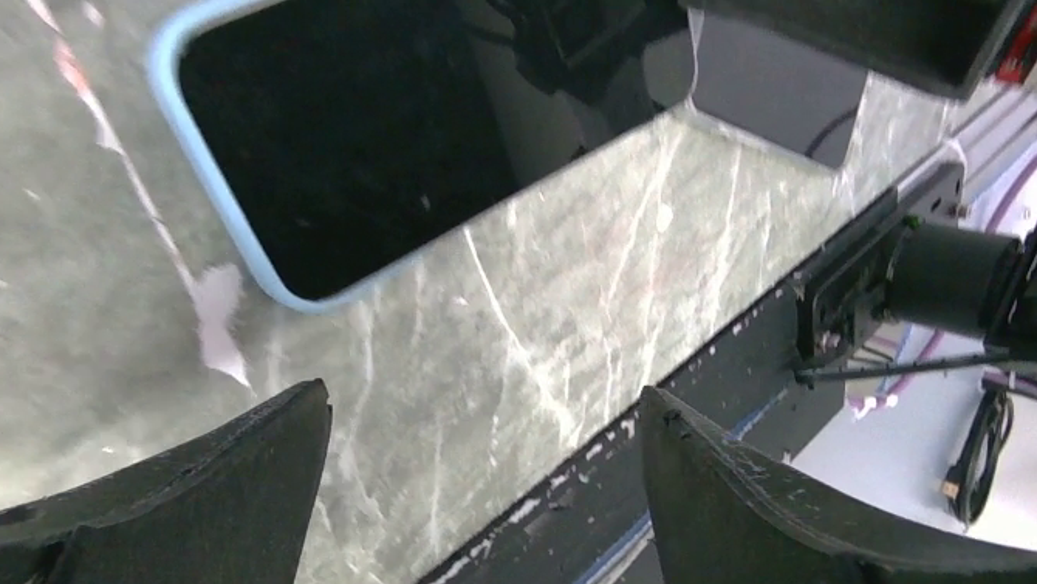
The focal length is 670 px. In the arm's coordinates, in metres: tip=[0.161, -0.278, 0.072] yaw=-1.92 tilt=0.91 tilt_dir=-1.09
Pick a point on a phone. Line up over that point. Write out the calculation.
Phone: at (398, 76)
Where the gripper would land: (348, 335)
Gap right in the picture ≈ 0.010 m
Gap up in the picture ≈ 0.071 m
Picture right, in the arm's axes = (cos(yaw), sin(yaw)) = (cos(-1.92), sin(-1.92)) = (-0.342, -0.940)
Picture up, in the arm's axes = (-sin(yaw), cos(yaw)) = (0.940, -0.342)
Move = gap right × picture right + gap up × picture up = 0.010 × (-0.342, -0.940) + 0.071 × (0.940, -0.342) = (0.063, -0.034) m
New position = tip + move = (0.161, -0.278) + (0.063, -0.034) = (0.224, -0.312) m
Distance to move = √(0.063² + (-0.034)²) = 0.072 m
Lined up already (within 0.02 m)? 0.072 ≥ 0.02, so no
